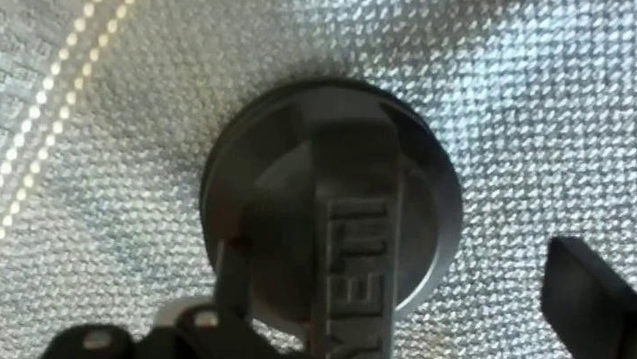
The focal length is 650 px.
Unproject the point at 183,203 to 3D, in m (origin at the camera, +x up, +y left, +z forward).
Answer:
(-0.008, 0.047, 0.223)

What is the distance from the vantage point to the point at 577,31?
0.223 metres

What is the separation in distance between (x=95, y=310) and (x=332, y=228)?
0.426 ft

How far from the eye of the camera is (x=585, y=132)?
0.233 metres

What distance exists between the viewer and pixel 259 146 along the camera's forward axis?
16.9 cm

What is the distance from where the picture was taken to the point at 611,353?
0.451 feet

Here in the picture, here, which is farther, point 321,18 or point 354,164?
point 321,18

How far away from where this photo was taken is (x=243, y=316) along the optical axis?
12.6cm

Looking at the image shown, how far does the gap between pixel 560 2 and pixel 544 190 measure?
0.064 m

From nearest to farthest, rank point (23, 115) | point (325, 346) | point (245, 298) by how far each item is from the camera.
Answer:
point (245, 298)
point (325, 346)
point (23, 115)

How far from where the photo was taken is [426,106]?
223 millimetres

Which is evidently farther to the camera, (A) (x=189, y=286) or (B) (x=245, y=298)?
(A) (x=189, y=286)

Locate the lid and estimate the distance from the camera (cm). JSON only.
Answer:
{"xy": [339, 188], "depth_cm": 14.2}

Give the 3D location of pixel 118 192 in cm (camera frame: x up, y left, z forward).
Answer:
(-0.5, 6.9, 22.3)

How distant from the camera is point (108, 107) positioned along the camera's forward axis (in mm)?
214

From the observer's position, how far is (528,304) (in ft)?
0.822

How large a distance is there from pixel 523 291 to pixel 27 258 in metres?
0.183

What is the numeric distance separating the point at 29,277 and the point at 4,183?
0.035 m
